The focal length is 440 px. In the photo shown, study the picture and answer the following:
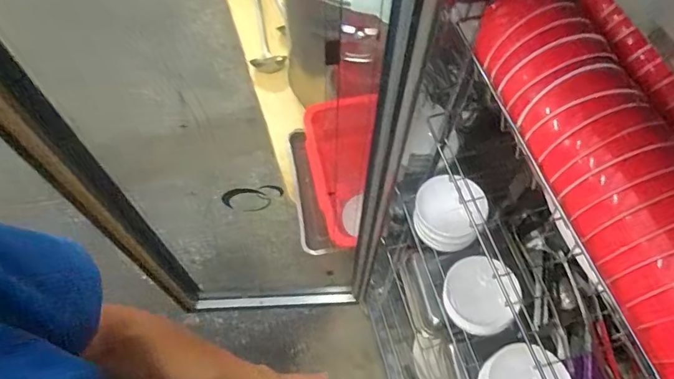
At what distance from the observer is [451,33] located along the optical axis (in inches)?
21.14

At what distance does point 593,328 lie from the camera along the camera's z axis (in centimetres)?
70.6

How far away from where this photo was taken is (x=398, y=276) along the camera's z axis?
113.9 centimetres

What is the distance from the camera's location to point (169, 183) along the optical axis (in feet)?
5.927

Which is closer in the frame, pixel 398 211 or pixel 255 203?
pixel 398 211

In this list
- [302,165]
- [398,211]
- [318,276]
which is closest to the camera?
[398,211]

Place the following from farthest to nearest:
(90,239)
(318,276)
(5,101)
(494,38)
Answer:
(90,239) > (318,276) > (5,101) > (494,38)

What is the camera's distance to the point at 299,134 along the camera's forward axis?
1314 millimetres

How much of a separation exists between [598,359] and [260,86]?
1275 mm

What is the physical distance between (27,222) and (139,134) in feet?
2.664

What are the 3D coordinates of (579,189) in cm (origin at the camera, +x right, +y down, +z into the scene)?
(31.2, 0.0, 57.0)

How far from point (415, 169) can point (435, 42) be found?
0.361 meters

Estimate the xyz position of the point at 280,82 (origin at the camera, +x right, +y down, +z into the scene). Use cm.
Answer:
(-19.9, -37.7, 155.9)

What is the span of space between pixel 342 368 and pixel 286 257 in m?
0.456

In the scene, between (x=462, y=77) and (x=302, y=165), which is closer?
(x=462, y=77)

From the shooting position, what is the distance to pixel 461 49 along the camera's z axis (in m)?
0.567

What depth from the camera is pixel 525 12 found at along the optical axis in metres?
0.425

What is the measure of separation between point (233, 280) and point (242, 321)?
6.44 inches

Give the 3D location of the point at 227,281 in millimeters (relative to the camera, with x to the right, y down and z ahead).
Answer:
(-413, 345, 1658)

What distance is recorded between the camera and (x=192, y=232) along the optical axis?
1730 mm

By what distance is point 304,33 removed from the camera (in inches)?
54.94

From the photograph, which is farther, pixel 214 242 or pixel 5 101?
pixel 214 242

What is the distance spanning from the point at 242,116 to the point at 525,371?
1659mm
